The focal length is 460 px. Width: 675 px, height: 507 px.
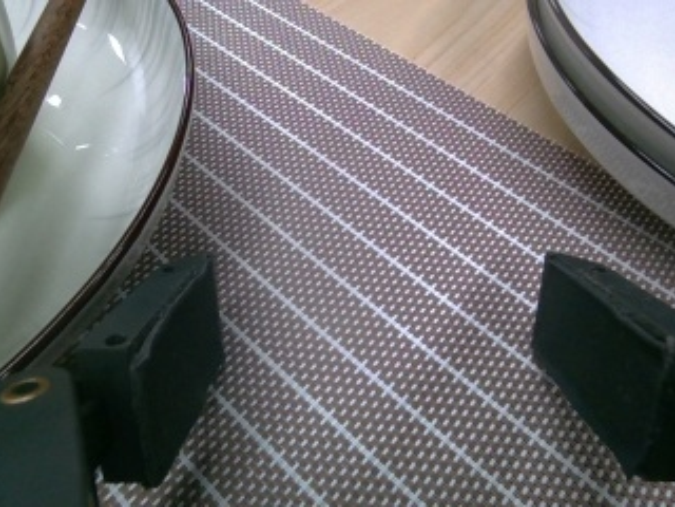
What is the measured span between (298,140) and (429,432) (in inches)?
3.43

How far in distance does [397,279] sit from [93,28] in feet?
0.39

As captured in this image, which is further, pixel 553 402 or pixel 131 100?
pixel 131 100

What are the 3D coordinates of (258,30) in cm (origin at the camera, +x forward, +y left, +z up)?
(16.2, 2.8, 7.9)

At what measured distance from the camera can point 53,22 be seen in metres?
0.10

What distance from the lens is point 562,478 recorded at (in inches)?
3.61

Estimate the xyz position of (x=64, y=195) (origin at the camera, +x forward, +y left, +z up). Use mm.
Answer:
(118, 71, 15)

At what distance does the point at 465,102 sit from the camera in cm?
14.4

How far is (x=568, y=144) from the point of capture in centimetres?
13.6

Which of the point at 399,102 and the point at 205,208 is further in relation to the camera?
the point at 399,102

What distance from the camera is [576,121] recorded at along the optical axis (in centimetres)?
10.9

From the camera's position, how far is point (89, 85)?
134 mm

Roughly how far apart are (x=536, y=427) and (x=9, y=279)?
0.399 feet

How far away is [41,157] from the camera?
126mm

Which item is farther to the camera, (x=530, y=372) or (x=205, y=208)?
(x=205, y=208)

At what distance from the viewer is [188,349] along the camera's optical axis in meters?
0.08

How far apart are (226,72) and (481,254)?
0.330 ft

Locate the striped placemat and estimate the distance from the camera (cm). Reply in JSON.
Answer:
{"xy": [393, 243], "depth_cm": 11.8}
